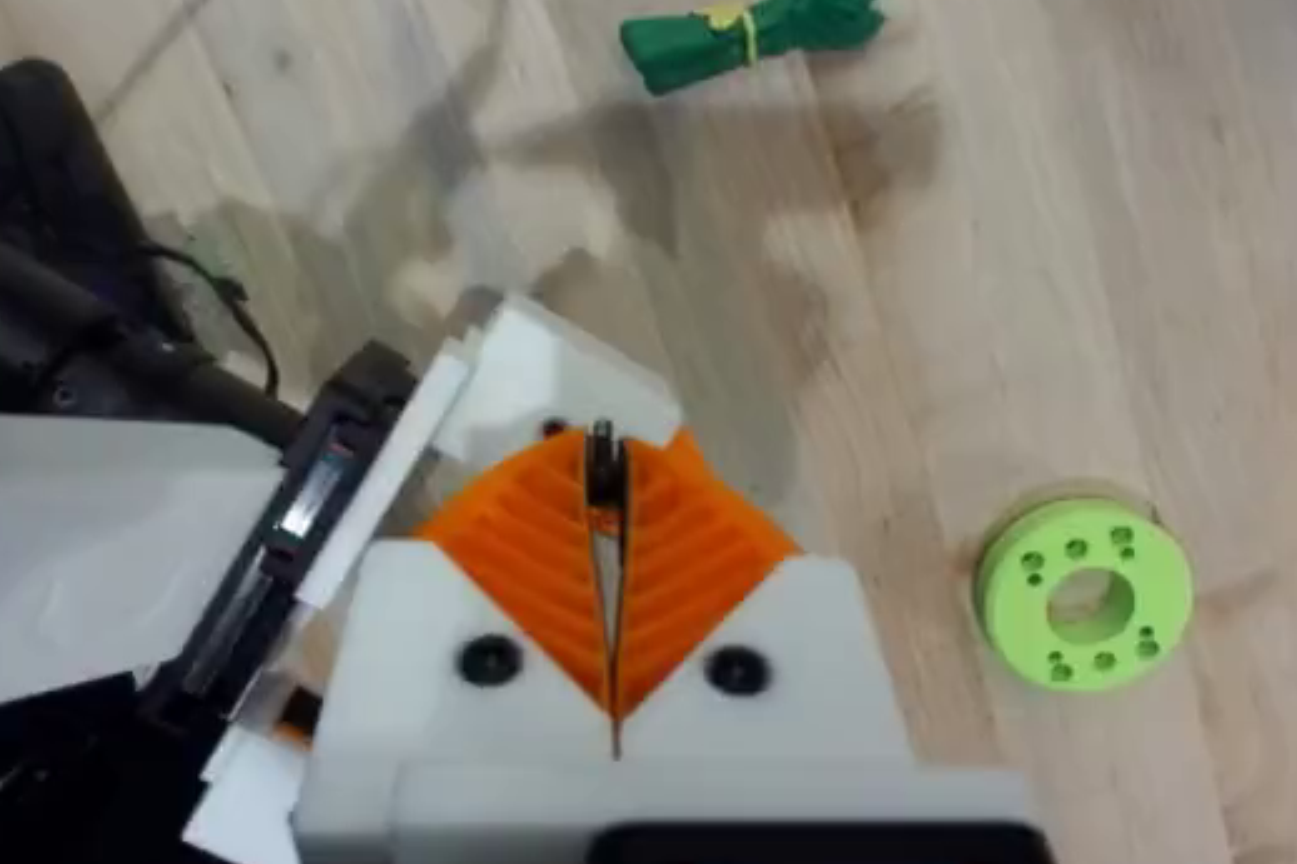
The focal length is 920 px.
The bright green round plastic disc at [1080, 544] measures 3.6 inches across.
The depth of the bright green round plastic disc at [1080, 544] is 15.8 inches.
